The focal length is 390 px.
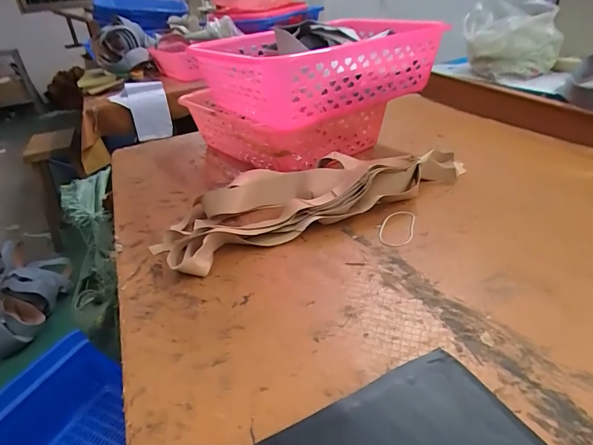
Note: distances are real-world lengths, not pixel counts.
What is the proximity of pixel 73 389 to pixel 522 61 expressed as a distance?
4.854ft

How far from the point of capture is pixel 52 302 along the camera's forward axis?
1.448 metres

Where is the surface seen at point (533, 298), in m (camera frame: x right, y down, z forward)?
(0.260, 0.084, 0.422)

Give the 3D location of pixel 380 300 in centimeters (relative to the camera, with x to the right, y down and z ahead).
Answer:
(9.8, 9.1, 44.7)

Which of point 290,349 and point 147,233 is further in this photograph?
point 147,233

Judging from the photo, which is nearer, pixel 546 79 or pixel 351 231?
pixel 351 231

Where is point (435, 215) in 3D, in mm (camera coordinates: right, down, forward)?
(207, -10, 576)

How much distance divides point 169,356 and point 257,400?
11.5 centimetres

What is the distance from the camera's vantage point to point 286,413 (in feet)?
1.127

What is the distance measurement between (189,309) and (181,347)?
0.057m

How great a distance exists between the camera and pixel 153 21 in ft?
5.562

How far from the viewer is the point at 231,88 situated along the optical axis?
0.679 m

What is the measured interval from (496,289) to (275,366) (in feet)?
0.865

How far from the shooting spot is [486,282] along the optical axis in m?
0.449

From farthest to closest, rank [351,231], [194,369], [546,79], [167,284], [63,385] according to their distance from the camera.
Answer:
[63,385], [546,79], [351,231], [167,284], [194,369]

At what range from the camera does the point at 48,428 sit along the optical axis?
1.122 meters

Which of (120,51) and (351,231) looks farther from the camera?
(120,51)

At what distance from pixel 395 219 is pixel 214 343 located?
321 millimetres

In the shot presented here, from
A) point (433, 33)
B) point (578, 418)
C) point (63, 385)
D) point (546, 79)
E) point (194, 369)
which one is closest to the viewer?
point (578, 418)

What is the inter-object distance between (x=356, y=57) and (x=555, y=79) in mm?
605

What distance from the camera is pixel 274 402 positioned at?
0.353m

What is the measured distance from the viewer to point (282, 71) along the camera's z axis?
52.6cm

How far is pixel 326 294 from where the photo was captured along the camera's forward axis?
46.7 centimetres
